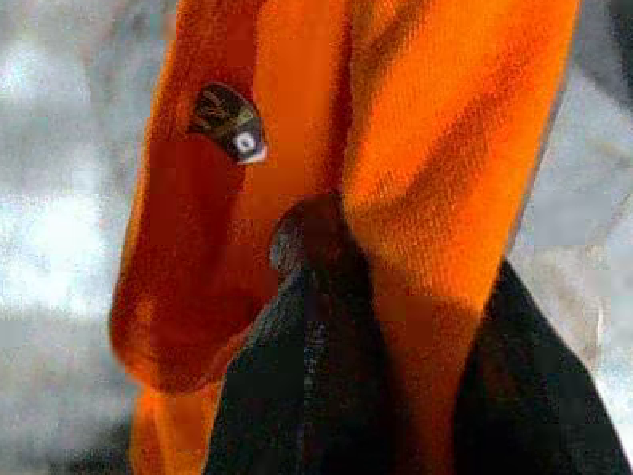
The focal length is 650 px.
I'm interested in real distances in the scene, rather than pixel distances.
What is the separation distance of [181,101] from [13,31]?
2.896ft

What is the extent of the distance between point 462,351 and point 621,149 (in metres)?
0.91

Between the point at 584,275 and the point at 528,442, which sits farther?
the point at 584,275

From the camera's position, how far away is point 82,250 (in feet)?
2.46

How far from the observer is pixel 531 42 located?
60 mm

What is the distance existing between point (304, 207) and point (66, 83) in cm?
83.8

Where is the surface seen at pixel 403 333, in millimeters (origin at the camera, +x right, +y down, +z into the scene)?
(8, 9, 63)

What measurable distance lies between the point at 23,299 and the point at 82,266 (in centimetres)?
7.1

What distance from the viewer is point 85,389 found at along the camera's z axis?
0.69 meters

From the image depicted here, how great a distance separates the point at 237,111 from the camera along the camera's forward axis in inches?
4.39

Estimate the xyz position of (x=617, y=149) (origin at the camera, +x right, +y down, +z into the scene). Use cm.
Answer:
(40.9, -11.9, 86.3)

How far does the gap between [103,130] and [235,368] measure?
0.81 meters

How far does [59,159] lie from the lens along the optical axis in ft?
2.61

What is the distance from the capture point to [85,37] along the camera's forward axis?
86.4cm

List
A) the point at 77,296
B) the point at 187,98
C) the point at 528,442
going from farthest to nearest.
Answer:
the point at 77,296
the point at 187,98
the point at 528,442

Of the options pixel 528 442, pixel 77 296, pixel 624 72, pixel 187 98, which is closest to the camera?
pixel 528 442

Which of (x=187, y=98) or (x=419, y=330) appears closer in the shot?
(x=419, y=330)

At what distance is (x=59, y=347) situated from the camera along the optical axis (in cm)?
70.5

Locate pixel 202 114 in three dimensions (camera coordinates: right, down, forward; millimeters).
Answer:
(-20, -21, 111)

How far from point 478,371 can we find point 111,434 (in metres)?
0.68

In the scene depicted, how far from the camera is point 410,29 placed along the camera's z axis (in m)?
0.06

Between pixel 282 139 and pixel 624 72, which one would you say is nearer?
pixel 282 139

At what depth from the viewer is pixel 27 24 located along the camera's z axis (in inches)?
34.13
